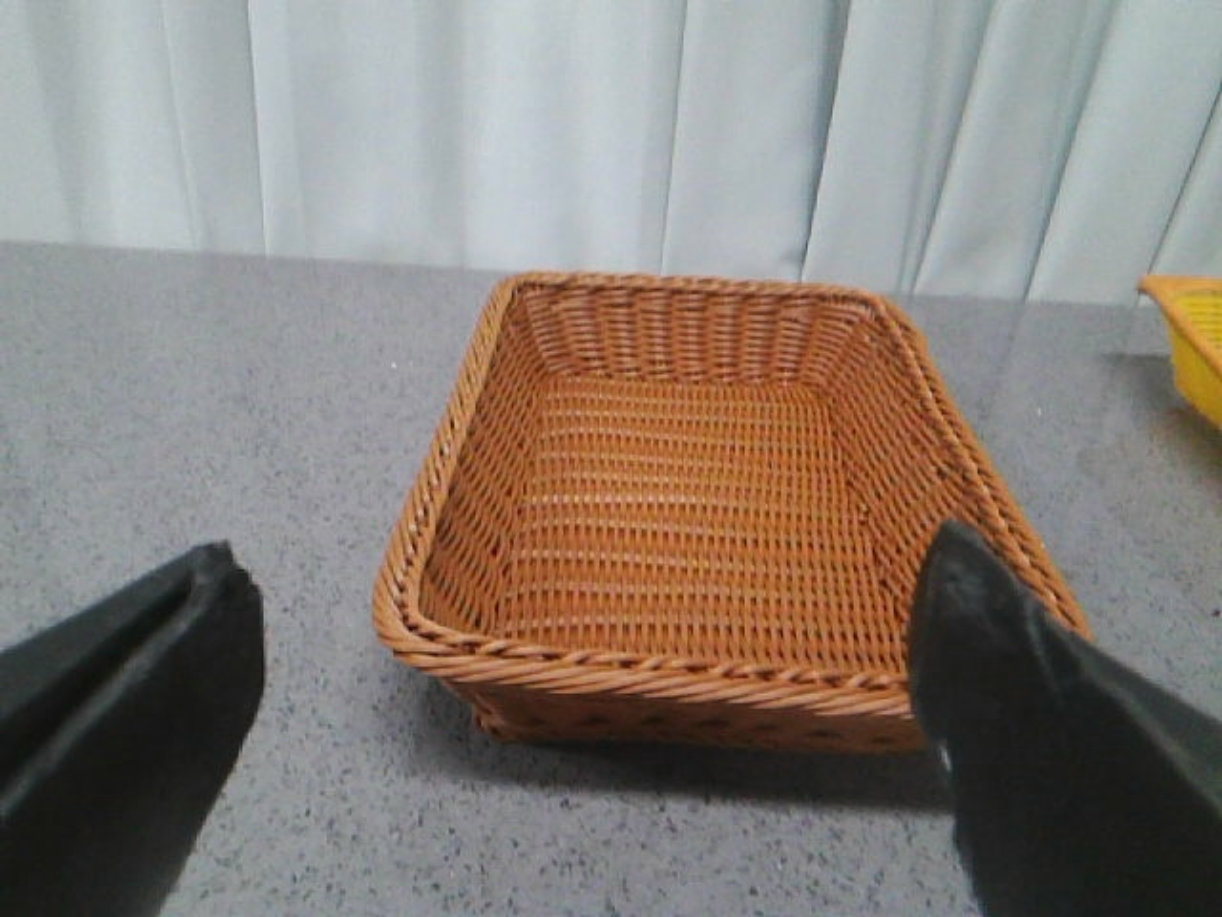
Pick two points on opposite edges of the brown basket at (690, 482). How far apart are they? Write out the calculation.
True size ≈ 24.4 cm
Edges: (406, 501), (1027, 522)
Size in pixels = √((1027 − 406)² + (522 − 501)²) = 621 px
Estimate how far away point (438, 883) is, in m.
0.298
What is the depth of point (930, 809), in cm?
33.3
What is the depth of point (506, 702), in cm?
31.5
